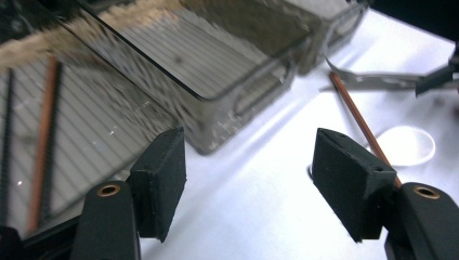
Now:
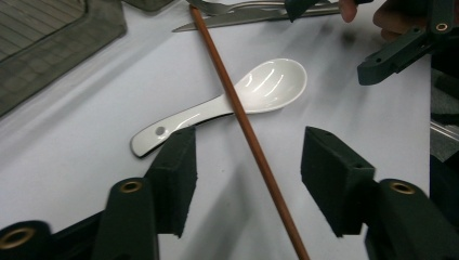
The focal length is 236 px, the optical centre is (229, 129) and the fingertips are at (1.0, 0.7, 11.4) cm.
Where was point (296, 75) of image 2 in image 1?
[423, 142]
